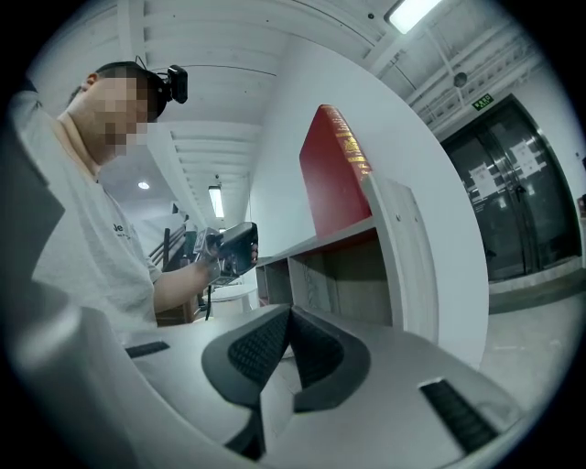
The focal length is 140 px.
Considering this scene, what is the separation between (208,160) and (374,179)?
228.5 cm

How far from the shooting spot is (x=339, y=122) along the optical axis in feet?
0.696

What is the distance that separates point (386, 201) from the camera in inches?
5.09

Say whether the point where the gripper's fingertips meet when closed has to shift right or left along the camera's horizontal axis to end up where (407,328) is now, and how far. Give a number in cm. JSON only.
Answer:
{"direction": "right", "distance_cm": 11.7}

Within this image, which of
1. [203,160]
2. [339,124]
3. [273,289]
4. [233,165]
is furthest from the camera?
[233,165]

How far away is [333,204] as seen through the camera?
0.803 ft

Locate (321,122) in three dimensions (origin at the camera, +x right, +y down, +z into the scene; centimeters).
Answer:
(5.7, -22.6, 23.5)

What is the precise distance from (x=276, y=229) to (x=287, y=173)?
36.4 centimetres

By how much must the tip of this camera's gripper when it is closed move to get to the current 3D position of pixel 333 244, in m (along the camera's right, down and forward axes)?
(0.070, -0.036, 0.104)

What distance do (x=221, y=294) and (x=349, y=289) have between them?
125.4 centimetres

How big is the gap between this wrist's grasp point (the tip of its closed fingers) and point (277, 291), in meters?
0.528

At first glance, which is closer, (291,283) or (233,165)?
(291,283)

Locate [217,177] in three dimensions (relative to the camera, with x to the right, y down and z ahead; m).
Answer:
(-1.264, -0.931, 2.039)

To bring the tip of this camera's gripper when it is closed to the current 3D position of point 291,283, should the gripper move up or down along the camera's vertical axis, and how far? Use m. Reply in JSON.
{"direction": "down", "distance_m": 0.070}

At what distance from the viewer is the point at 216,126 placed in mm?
1093

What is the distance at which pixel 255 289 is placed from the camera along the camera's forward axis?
55.18 inches

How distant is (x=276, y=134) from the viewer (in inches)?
33.15

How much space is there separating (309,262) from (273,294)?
32.3 centimetres

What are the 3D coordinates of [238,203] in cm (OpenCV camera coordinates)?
(-126.6, -67.8, 302.1)

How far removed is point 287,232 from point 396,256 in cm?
60.5

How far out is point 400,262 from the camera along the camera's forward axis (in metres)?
0.111

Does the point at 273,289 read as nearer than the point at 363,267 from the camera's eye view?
No

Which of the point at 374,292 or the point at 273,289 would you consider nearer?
the point at 374,292

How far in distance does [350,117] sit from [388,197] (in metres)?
0.317

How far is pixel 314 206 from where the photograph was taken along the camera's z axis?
319mm

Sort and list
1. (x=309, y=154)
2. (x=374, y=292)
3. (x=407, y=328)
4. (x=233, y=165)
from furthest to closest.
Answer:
(x=233, y=165) → (x=309, y=154) → (x=374, y=292) → (x=407, y=328)

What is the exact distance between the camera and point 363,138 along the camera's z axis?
27.0 cm
